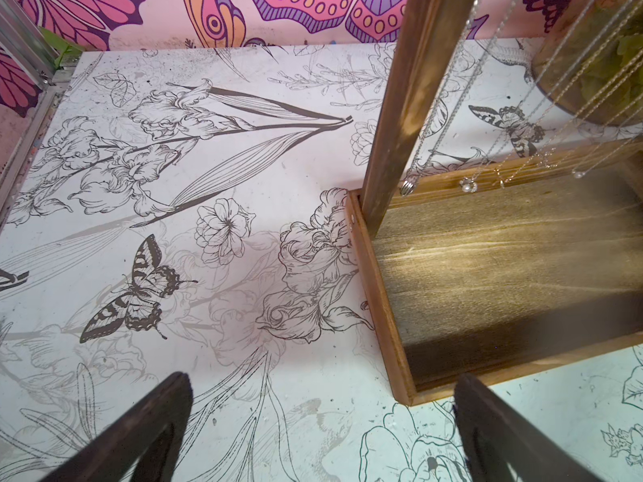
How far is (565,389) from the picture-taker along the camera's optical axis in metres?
0.201

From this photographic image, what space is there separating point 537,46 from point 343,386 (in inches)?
18.68

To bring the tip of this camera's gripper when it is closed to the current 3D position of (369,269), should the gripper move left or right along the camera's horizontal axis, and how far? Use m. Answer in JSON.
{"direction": "right", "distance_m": 0.035}

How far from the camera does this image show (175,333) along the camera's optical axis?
0.215m

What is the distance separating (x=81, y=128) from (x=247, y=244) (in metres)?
0.237

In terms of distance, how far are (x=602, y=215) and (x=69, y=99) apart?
0.582 metres

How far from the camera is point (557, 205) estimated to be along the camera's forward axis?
0.849ft

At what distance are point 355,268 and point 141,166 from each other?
0.781 ft

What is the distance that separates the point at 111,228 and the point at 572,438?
39.9cm

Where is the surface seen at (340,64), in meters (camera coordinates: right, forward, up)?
(0.025, 0.344, 0.212)

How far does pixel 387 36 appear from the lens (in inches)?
15.10

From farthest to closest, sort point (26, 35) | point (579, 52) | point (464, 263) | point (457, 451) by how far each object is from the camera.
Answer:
point (26, 35) > point (579, 52) > point (464, 263) > point (457, 451)

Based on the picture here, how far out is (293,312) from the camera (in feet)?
0.730

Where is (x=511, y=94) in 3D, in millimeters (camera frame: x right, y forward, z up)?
(233, 325, 167)

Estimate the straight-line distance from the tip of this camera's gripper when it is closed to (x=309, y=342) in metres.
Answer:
0.120

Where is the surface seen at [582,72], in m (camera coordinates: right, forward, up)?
(0.282, 0.286, 0.170)

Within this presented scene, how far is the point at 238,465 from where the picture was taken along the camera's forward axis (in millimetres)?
183

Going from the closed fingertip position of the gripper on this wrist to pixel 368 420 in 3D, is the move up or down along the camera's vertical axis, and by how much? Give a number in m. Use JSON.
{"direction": "down", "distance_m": 0.070}

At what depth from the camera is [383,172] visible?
6.36 inches

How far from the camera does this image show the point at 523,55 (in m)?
0.354

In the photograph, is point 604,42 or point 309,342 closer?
point 309,342

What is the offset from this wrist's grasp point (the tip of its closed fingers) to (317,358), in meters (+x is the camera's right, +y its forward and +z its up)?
(-0.004, 0.113, -0.036)

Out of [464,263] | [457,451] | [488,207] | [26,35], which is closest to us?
[457,451]

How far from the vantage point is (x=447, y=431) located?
0.625ft

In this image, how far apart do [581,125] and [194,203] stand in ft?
1.419

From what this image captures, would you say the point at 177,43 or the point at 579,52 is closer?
the point at 579,52

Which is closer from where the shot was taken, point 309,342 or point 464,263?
point 309,342
